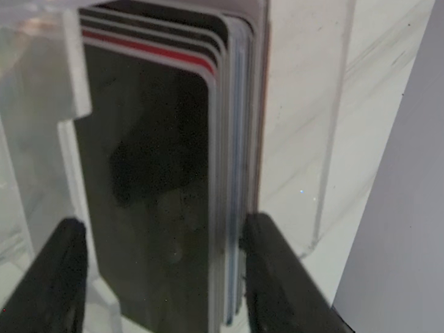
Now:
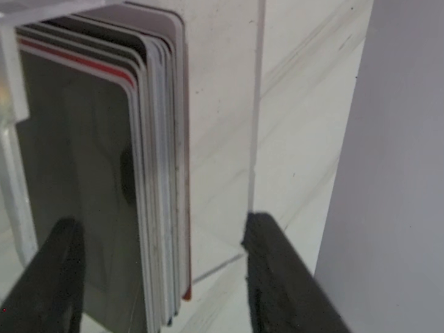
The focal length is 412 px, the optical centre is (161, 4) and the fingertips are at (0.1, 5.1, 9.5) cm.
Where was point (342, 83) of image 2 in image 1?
[389, 100]
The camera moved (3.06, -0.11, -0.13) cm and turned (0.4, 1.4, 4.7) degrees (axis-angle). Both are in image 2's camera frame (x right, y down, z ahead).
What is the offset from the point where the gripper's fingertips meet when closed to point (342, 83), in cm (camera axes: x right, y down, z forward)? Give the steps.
In image 1: (389, 100)
Lens distortion: small
Corrected for the turn = (389, 100) rotated by (-0.4, -1.4, -4.7) degrees = (383, 83)
Parallax in x = 383 - 342 = 41 px
Pixels from centre = 383 - 161 = 222 px
Depth = (focal length * move right - pixels from centre * move ahead) / parallax = (412 * 3.06 - 222 * (-0.13)) / 41 = (1260.72 - (-28.86)) / 41 = 1289.58 / 41 = 31.5 cm
Right of the camera ≈ 13.9 cm
Down from the camera ≈ 5.6 cm
Offset = (right, down, depth) - fingertips = (13.9, 5.6, 31.5) - (0.1, 5.1, 9.5) = (13.8, 0.5, 22.0) cm
If I closed now, would that point be between the fingertips? no
